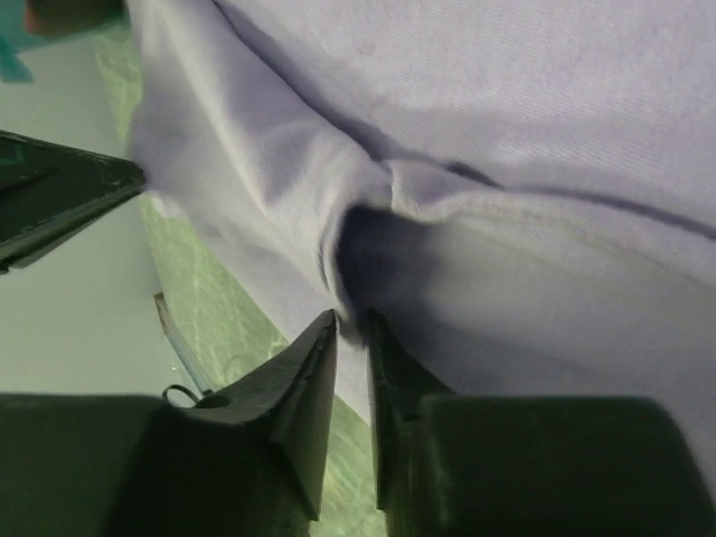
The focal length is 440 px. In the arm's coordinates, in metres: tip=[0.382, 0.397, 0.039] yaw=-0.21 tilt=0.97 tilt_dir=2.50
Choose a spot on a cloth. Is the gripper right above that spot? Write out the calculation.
Cloth: pixel (486, 172)
Where the gripper would land: (351, 320)
Offset right in the image ≈ 0.038 m
Offset up in the image ≈ 0.059 m
Image right, in the arm's axes = (cos(yaw), sin(yaw)) = (cos(-0.21), sin(-0.21)) = (0.978, -0.208)
Image up, in the arm's axes = (-sin(yaw), cos(yaw)) = (0.208, 0.978)
Move = offset right × image right + offset up × image up = 0.038 × (0.978, -0.208) + 0.059 × (0.208, 0.978) = (0.049, 0.050) m
New position = tip + move = (0.382, 0.397) + (0.049, 0.050) = (0.431, 0.447) m
Length of the move = √(0.049² + 0.050²) = 0.070 m
Lined up (within 0.02 m)? 0.070 ≥ 0.02, so no
